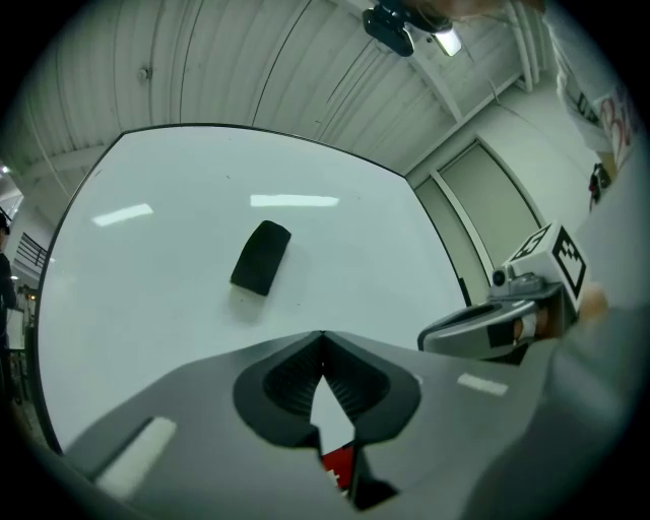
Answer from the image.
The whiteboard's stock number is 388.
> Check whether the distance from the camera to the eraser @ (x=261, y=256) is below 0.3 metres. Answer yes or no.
yes
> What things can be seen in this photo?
There is a whiteboard with a dark block on it, a gripper, a second device with a black-and-white marker cube, a door and a ribbed ceiling.
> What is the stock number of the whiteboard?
388
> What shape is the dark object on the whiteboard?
It is roughly a rectangular block with a slightly rounded end.
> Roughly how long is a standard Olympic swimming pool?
A standard Olympic swimming pool is 50 metres long.
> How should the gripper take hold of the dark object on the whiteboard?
It should close its jaws gently across the narrower sides and lift the object straight off the board.
